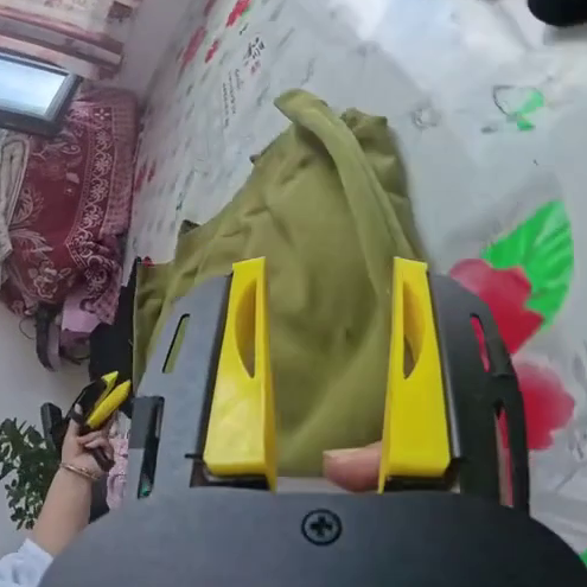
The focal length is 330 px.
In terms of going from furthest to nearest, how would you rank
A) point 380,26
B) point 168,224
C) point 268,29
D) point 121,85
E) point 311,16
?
point 121,85, point 168,224, point 268,29, point 311,16, point 380,26

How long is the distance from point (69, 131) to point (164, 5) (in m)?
0.73

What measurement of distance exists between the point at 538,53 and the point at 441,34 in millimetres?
107

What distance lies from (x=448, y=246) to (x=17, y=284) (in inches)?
62.11

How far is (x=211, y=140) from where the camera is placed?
654 millimetres

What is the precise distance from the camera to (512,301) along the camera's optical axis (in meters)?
0.18

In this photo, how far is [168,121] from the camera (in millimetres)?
1021

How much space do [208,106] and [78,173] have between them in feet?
3.00

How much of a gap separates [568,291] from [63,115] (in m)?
1.89

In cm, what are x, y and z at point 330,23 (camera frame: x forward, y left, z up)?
(38.4, -4.9, 39.0)

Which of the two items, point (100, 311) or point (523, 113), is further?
point (100, 311)

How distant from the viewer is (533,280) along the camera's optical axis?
0.17m

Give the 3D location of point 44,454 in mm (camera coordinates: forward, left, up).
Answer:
(874, 842, -551)

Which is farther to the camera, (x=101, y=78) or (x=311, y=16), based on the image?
(x=101, y=78)

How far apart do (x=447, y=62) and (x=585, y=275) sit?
8.56 inches

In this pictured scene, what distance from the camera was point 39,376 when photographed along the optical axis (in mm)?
1293

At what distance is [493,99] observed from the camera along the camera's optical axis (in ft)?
0.65

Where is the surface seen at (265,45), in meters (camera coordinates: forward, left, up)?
(0.538, 0.061, 0.478)

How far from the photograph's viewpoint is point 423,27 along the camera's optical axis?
0.25m

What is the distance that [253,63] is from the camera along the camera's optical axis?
560 mm

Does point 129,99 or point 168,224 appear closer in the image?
point 168,224

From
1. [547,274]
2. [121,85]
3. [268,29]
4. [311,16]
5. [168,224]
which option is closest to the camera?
[547,274]

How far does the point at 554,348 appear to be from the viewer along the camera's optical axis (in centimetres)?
16.0
